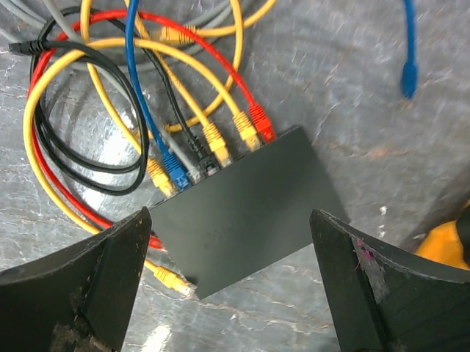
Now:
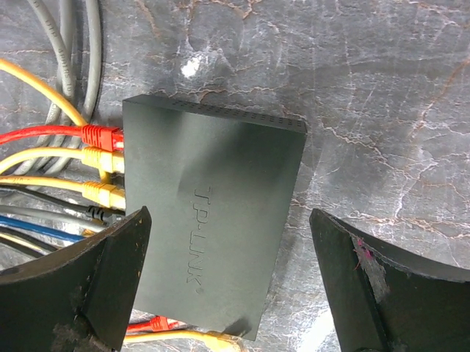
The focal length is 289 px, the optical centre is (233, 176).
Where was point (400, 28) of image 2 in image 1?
[322, 21]
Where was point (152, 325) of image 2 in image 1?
hidden
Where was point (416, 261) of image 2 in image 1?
on the gripper
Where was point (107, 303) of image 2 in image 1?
on the gripper
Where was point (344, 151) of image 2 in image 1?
[288, 89]
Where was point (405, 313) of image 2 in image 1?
on the gripper
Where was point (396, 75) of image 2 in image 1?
[319, 46]
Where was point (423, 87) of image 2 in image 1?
[332, 55]
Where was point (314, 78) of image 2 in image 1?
[274, 40]
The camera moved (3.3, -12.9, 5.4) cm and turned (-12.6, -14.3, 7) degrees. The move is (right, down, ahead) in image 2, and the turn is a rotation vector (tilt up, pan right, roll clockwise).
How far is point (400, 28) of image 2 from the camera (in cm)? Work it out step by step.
In image 1: (322, 21)
Lens distortion: small
With the camera's turn undone = (322, 21) rotated by (12.6, 14.3, -7) degrees = (404, -121)
Disparity in y = -121 − 28 = -149 px
Pixels from centre = -121 − 176 = -297 px
Depth = (focal length × move down − pixels from centre × move ahead) ÷ disparity = (289 × (-12.9) − (-297) × 5.4) ÷ (-149) = (-3728.1 − (-1603.8)) ÷ (-149) = -2124.3 ÷ (-149) = 14.3 cm
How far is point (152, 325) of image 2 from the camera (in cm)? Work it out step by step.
In image 1: hidden, so can't triangulate
Depth by eye ≈ 25.5 cm
